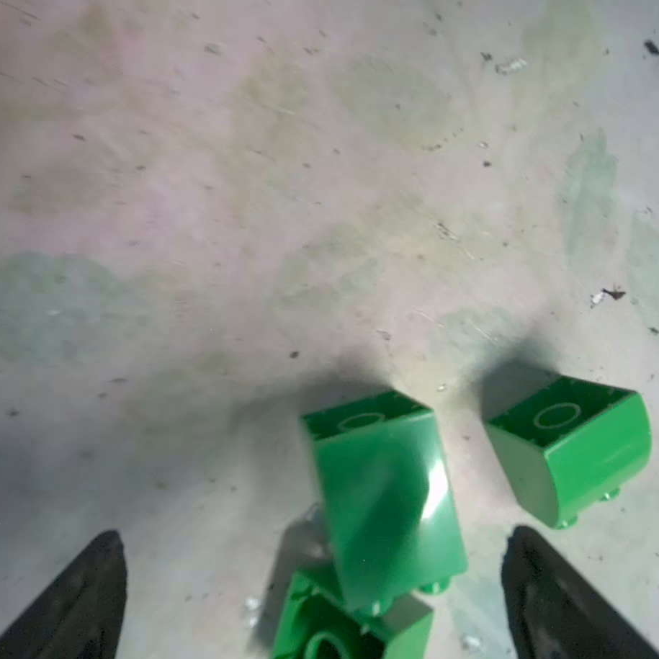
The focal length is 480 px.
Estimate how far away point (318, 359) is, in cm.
14.6
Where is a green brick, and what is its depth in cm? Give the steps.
Location: (572, 438)
Opposite edges: (510, 485), (642, 399)
Span in the image = sqrt((642 - 510)**2 + (485 - 399)**2) = 158 px
True span ~ 4.3 cm
Depth = focal length * true span / span in the image = 480 * 4.3 / 158 = 13.1 cm
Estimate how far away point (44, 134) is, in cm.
13.8
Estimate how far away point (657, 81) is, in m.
0.170
